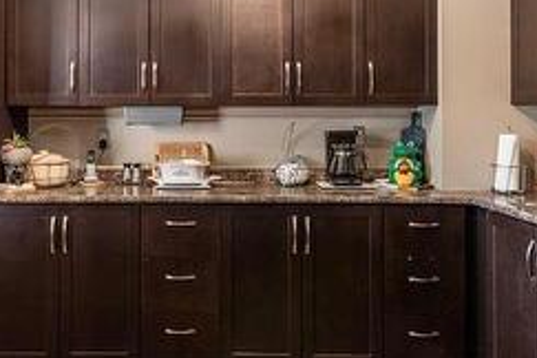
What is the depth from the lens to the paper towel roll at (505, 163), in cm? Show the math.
Edge pixels: (507, 132), (507, 194)
Actual size across the view: about 30.7 cm
Size in the image = 194 - 132 = 62 px
Focal length: about 700 px
Depth = focal length * actual size / size in the image = 700 * 30.7 / 62 = 346.6 cm
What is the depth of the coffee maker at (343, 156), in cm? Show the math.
Edge pixels: (345, 128), (345, 185)
Actual size across the view: about 32.5 cm
Size in the image = 185 - 128 = 57 px
Depth = focal length * actual size / size in the image = 700 * 32.5 / 57 = 399.1 cm
